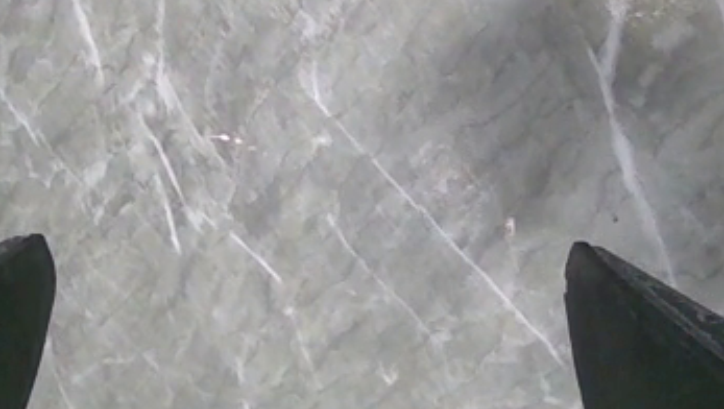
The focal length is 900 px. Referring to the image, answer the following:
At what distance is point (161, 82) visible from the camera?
25.7 cm

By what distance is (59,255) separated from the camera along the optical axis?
11.34 inches

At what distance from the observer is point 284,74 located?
0.241 meters

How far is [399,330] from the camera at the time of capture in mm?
245

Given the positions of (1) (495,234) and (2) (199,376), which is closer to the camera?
(1) (495,234)

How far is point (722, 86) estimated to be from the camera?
0.199 metres

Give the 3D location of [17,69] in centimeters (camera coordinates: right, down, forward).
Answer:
(-10.8, -4.2, 27.7)

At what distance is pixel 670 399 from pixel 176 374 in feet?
0.662

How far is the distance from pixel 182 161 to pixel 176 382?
7.1cm

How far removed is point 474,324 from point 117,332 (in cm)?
11.7

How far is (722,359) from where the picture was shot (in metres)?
0.095

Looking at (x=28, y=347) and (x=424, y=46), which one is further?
(x=424, y=46)

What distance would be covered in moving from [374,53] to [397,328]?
0.243ft

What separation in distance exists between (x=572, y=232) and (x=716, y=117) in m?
0.043

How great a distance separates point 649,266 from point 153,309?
0.147 meters

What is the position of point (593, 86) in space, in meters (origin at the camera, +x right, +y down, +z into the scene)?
(0.054, -0.028, 0.210)

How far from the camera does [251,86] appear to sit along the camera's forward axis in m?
0.246

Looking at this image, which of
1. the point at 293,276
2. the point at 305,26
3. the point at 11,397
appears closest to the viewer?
the point at 11,397

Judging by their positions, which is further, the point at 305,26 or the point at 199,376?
the point at 199,376

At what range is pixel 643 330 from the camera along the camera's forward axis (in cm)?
11.1

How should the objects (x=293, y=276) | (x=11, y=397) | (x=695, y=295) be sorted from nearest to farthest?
(x=11, y=397)
(x=695, y=295)
(x=293, y=276)

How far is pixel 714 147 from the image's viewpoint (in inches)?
7.98

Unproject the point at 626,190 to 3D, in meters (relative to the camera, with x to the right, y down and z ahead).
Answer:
(0.062, -0.003, 0.213)
